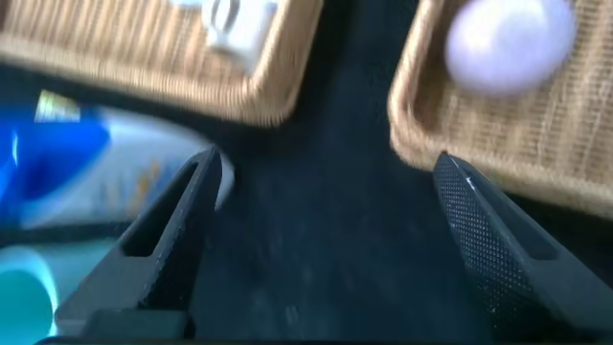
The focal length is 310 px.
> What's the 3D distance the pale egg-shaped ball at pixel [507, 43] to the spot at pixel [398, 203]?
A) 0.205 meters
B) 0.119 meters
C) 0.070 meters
B)
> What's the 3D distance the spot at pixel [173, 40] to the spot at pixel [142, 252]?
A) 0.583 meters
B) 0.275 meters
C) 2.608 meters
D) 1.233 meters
B)
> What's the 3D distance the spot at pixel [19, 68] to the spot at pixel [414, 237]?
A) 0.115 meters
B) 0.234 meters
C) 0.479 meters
C)
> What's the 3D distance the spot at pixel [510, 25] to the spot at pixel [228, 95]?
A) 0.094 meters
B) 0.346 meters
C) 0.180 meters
C)
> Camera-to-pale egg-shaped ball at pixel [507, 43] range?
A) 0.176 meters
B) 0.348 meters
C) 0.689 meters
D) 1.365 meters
A)
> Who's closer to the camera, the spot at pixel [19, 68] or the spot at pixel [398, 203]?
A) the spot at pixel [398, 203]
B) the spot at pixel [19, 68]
A)
